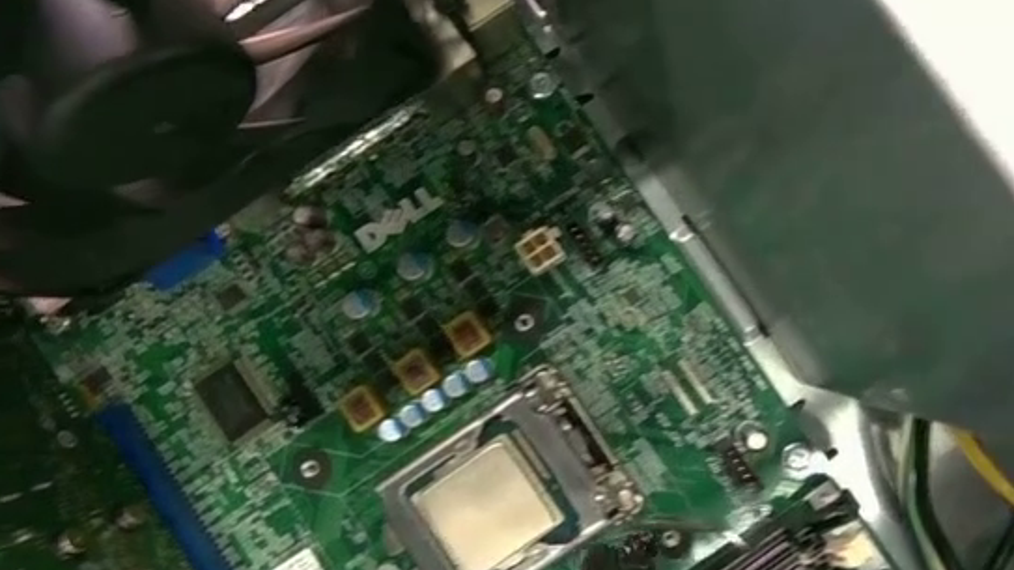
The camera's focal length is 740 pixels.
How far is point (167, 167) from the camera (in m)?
0.134
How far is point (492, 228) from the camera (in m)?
0.214
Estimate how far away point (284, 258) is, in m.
0.218
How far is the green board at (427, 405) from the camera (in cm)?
21.5
